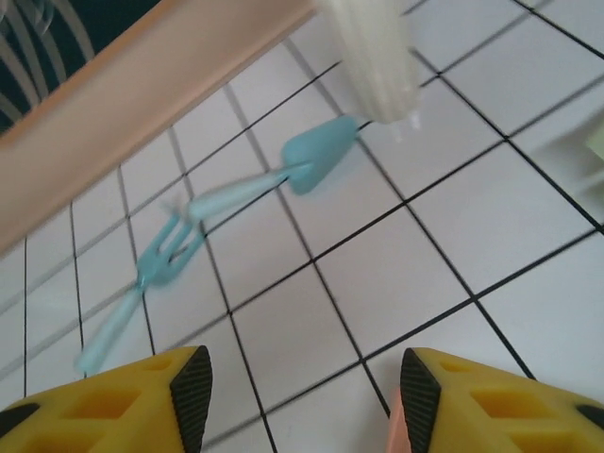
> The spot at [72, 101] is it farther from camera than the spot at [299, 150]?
yes
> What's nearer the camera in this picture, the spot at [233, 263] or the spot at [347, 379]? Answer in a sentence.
The spot at [347, 379] is the nearer one.
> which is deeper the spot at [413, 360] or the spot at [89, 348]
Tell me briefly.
The spot at [89, 348].
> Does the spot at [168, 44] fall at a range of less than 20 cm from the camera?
no
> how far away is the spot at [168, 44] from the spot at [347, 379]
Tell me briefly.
Close to 44.9 cm.
